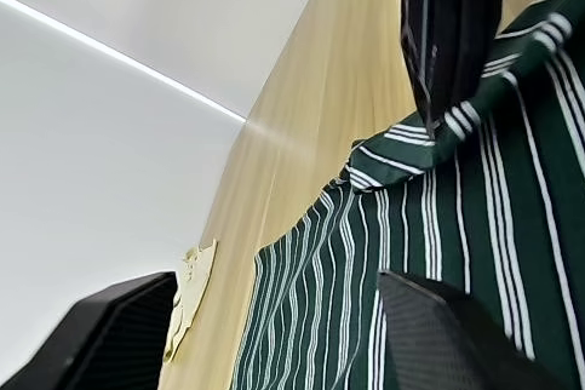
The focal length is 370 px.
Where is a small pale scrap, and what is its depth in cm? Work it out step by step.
Pixel: (190, 287)
Edge pixels: (176, 355), (200, 247)
Apparent span = sqrt((200 - 176)^2 + (355 - 247)^2) = 111 px
Real span ≈ 22.2 cm
Depth = focal length * real span / apparent span = 370 * 22.2 / 111 = 74.0 cm
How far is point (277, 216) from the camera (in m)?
0.44
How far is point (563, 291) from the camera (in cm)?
11.6
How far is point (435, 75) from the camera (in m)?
0.15
